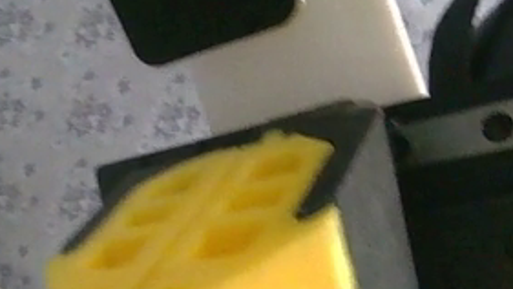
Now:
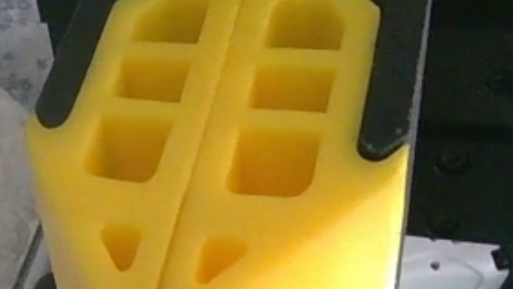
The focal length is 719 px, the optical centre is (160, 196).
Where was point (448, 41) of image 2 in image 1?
moved
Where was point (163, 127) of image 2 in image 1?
moved
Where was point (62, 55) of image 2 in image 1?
moved
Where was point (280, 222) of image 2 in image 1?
moved
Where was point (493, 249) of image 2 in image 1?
out of view
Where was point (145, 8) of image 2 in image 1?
moved
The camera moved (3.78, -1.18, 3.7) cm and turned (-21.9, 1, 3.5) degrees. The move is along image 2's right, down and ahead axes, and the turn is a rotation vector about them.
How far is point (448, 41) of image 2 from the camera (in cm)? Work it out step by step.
In image 1: it moved, so can't triangulate
Estimated depth ~ 12.9 cm
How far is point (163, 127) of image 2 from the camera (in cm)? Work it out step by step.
In image 1: it moved, so can't triangulate
Estimated depth ~ 9.4 cm
